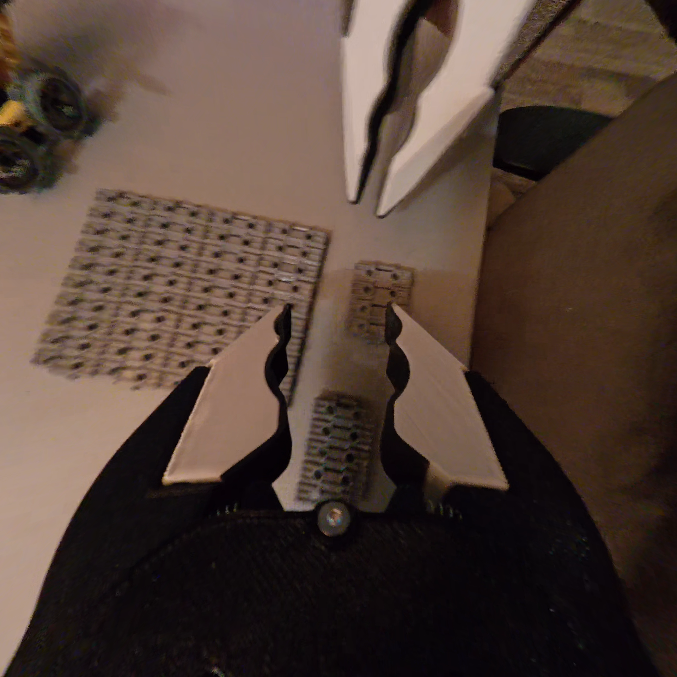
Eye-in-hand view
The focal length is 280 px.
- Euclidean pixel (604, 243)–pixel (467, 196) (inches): 3.4
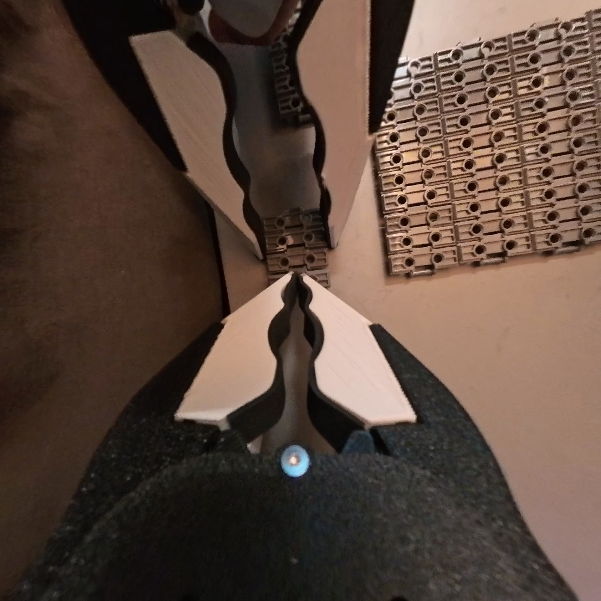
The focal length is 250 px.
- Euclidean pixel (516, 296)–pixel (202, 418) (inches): 6.9
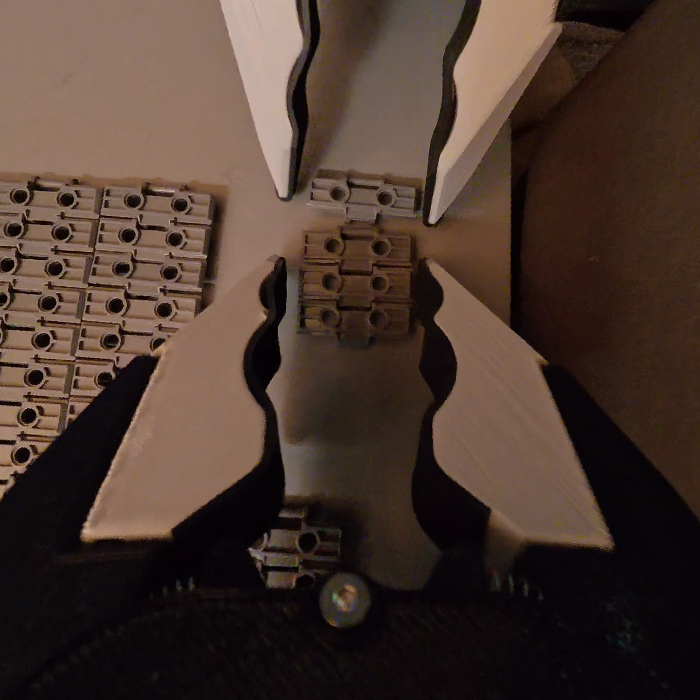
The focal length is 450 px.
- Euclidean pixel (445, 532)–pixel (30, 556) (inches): 2.3
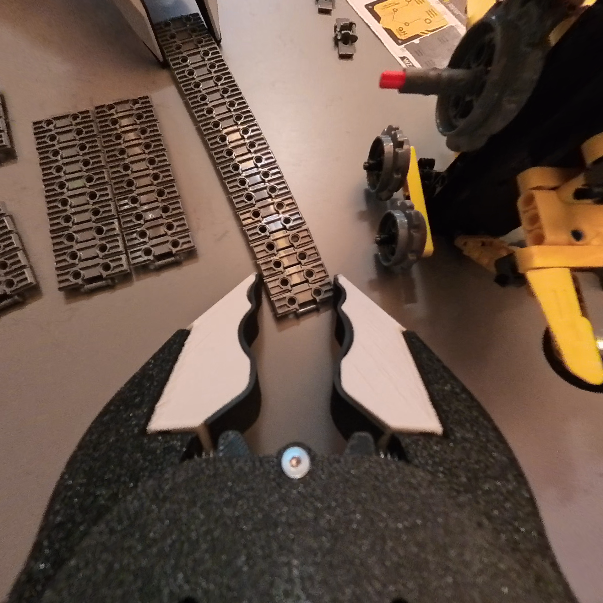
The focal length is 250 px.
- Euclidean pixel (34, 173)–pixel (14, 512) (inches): 7.6
